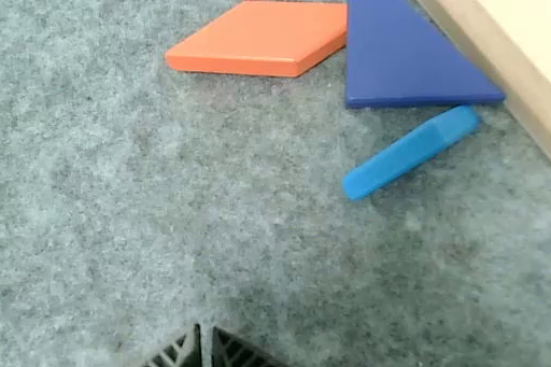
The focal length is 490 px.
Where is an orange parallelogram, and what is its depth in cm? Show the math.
Location: (258, 40)
Edge pixels: (188, 36), (345, 41)
Size in the image = √((345 - 188)² + (41 - 36)²) = 157 px
Actual size ≈ 4.9 cm
Distance = focal length × actual size / size in the image = 490 × 4.9 / 157 = 15.3 cm
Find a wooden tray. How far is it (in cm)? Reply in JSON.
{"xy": [544, 65], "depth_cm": 13.1}
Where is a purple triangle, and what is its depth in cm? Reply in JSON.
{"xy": [404, 59], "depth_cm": 13.9}
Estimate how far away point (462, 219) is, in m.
0.130
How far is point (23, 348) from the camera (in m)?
0.146
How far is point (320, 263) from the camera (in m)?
0.135
